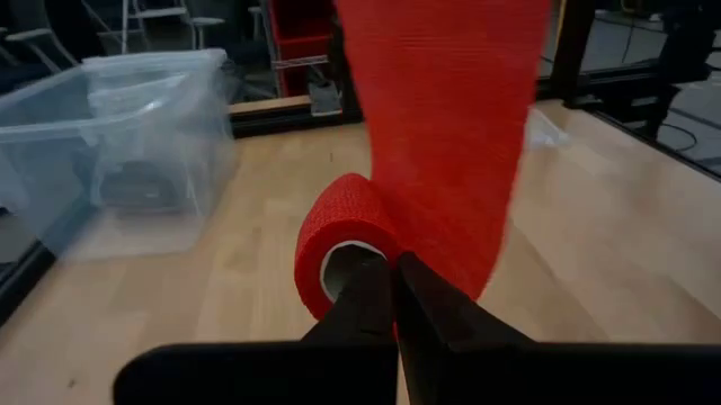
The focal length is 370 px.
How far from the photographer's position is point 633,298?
0.925 ft

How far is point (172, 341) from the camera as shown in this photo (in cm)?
28.1

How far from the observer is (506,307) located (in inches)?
11.22

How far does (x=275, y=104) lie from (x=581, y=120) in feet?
1.78

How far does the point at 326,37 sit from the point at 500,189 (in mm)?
1765

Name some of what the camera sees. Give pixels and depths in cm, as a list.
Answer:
- small stubby roll (337, 243): 10.0 cm

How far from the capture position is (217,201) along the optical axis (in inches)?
17.37

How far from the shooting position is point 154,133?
31.3 cm

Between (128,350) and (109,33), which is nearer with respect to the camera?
(128,350)

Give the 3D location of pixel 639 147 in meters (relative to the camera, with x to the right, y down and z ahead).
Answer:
(0.366, -0.076, 0.477)

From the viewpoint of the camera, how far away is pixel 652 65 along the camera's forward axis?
68.3cm

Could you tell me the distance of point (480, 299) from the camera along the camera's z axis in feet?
0.96

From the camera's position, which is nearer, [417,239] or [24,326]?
[417,239]

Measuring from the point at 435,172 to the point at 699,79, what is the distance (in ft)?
2.68

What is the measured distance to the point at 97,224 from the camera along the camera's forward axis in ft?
1.29

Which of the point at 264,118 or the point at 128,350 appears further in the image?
the point at 264,118

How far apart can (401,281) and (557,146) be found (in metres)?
0.49

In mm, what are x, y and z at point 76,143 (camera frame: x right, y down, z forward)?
(-227, -49, 285)
